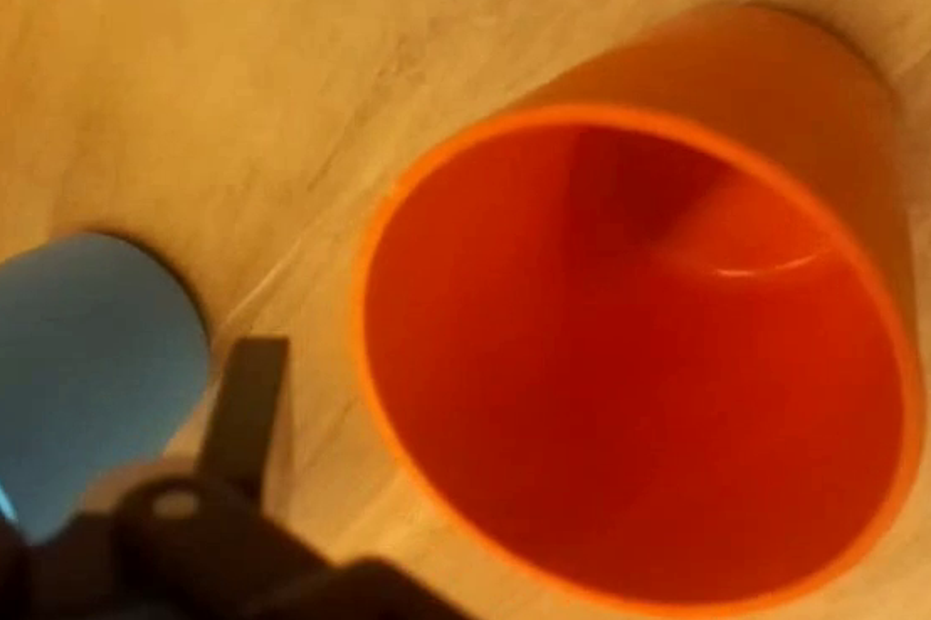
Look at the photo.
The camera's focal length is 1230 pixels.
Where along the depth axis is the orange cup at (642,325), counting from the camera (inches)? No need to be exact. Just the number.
9
